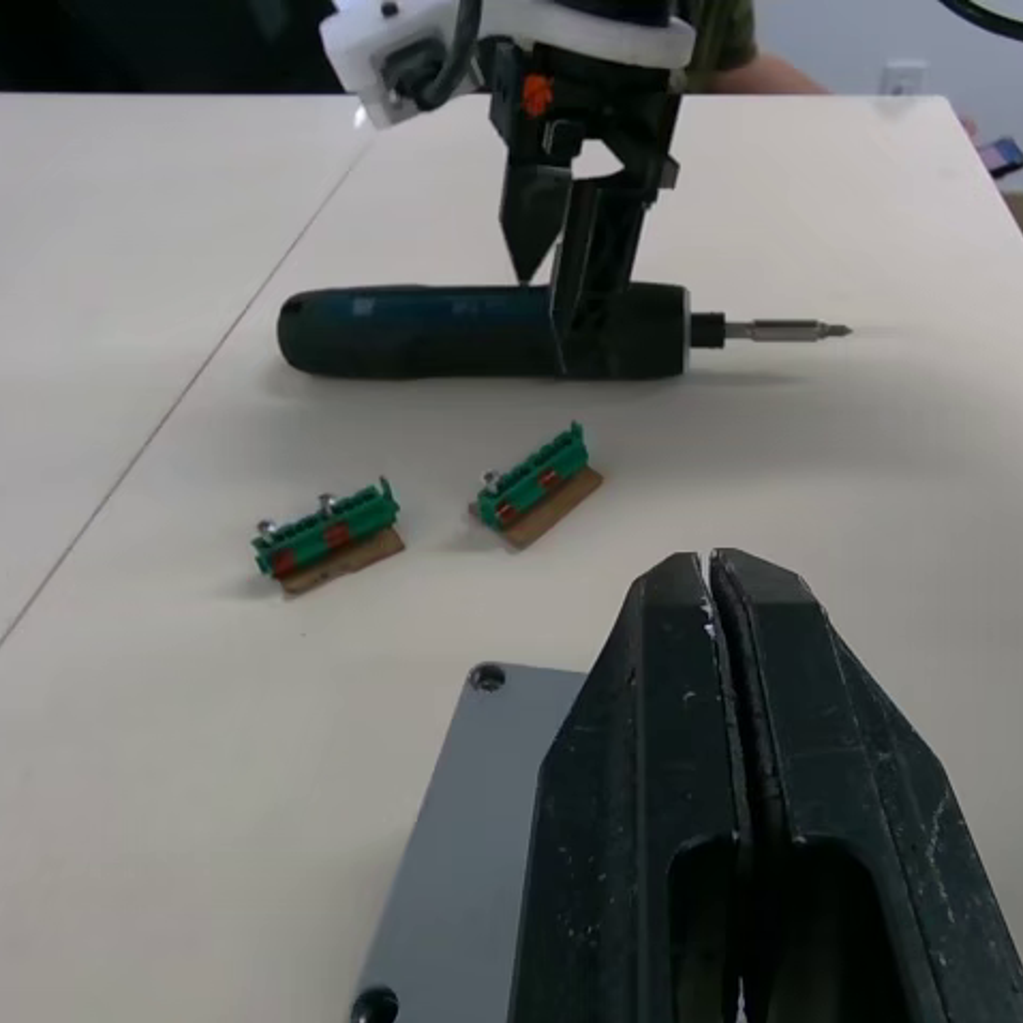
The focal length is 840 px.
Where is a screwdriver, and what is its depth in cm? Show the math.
Pixel: (382, 330)
Opposite edges: (279, 330), (850, 330)
Size in pixels = 850 - 279 = 571 px
Physical size ≈ 24.6 cm
Distance = focal length · physical size / size in pixels = 840 · 24.6 / 571 = 36.2 cm
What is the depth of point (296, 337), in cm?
35.1
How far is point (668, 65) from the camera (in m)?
0.27
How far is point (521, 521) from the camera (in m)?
0.30
